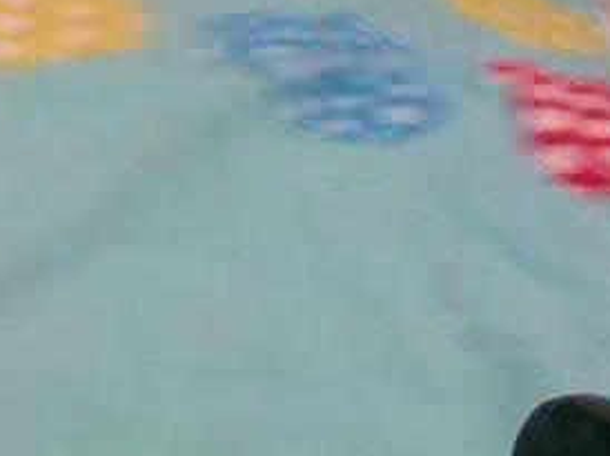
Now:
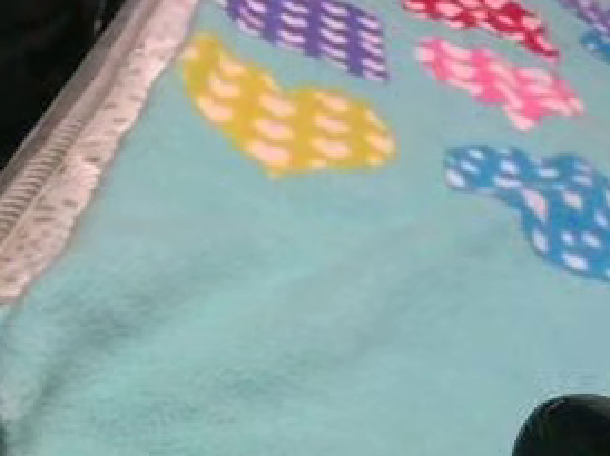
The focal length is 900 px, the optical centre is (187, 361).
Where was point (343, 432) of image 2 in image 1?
[50, 346]
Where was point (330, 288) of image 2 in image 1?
[52, 189]
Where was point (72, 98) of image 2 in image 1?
out of view
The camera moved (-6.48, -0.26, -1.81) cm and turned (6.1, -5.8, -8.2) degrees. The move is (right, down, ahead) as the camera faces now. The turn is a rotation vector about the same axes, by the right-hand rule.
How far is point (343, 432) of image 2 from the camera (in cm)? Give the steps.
Same point in image 1: (50, 346)
Lens distortion: small
Corrected for the turn = (50, 346) rotated by (-6.1, 5.8, 8.2) degrees = (138, 429)
Disparity in x = 138 - 343 = -205 px
Pixels from centre = 138 - 187 = -49 px
Depth = (focal length * move right - pixels from centre * move ahead) / disparity = (900 * (-6.48) - (-49) * (-1.81)) / (-205) = (-5832 - 88.69) / (-205) = -5920.69 / (-205) = 28.9 cm
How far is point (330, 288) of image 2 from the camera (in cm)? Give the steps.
Same point in image 1: (52, 189)
Lens distortion: small
Corrected for the turn = (52, 189) rotated by (-6.1, 5.8, 8.2) degrees = (164, 277)
Disparity in x = 164 - 330 = -166 px
Pixels from centre = 164 - 187 = -23 px
Depth = (focal length * move right - pixels from centre * move ahead) / disparity = (900 * (-6.48) - (-23) * (-1.81)) / (-166) = (-5832 - 41.63) / (-166) = -5873.63 / (-166) = 35.4 cm
